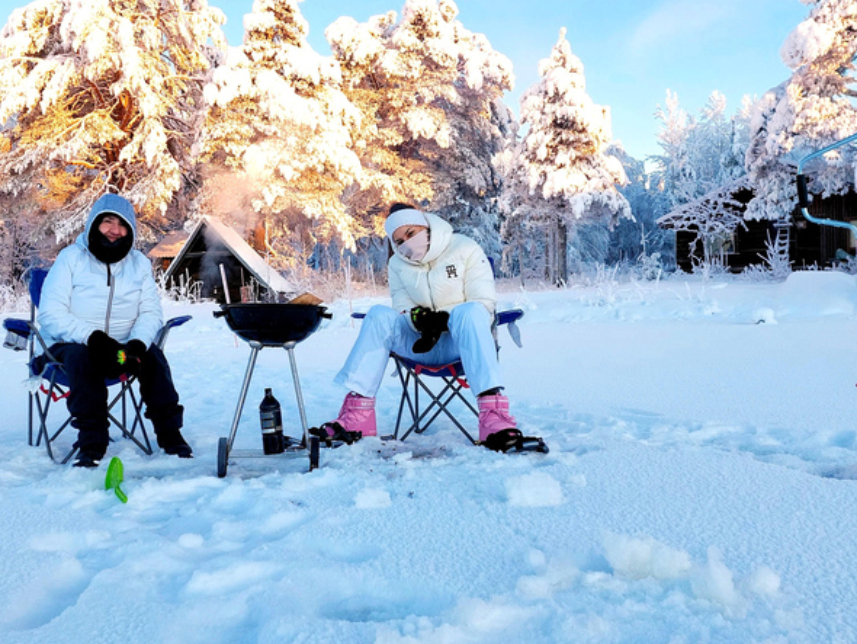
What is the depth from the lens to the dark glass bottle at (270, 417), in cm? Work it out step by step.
Edges: (267, 387), (274, 455)
Real span parallel to the image plane ≈ 29.8 cm
Span in pixels = √((274 - 267)² + (455 - 387)²) = 68 px
Focal length ≈ 640 px
Distance from the camera = focal length × real span / span in pixels = 640 × 29.8 / 68 = 280.5 cm
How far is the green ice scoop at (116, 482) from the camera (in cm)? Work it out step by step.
Edges: (115, 457), (122, 502)
Real span parallel to the image plane ≈ 16.7 cm
Span in pixels = √((122 - 115)² + (502 - 457)²) = 46 px
Distance from the camera = focal length × real span / span in pixels = 640 × 16.7 / 46 = 232.3 cm
